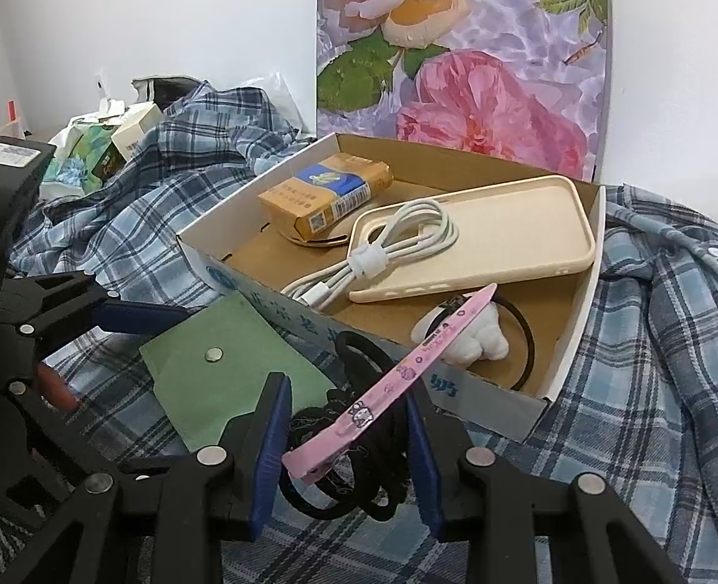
The pink clip seen at x=391, y=399 and the point at x=228, y=111 are 443 mm apart.
distance from the point at x=422, y=456 to the point at x=186, y=178 is roughly 359 mm
In camera coordinates, the pink clip seen at x=391, y=399 has a depth of 107 mm.
Of the point at x=242, y=572 and the point at x=422, y=456, the lower depth value goes to the point at x=422, y=456.
The 3D distance between the point at x=242, y=572 and the point at x=548, y=523 comes to 120 mm.
